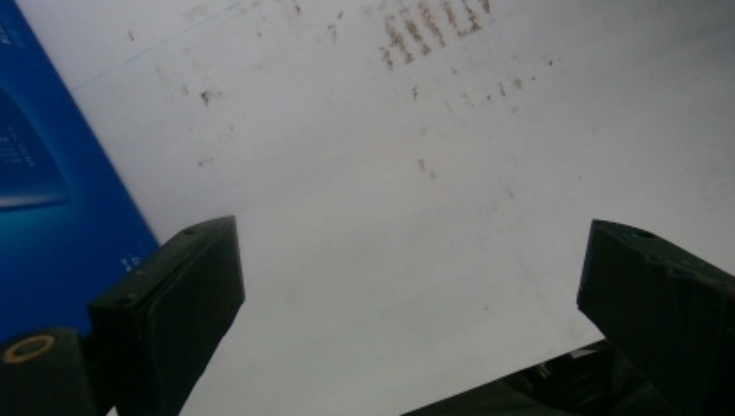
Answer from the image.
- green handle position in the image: Not in the image.
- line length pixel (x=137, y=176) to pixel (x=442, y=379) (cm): 25.2
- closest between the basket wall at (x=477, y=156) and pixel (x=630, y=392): Basket wall not found.
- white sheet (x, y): (x=367, y=173)
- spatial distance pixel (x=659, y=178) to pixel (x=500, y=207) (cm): 10.1
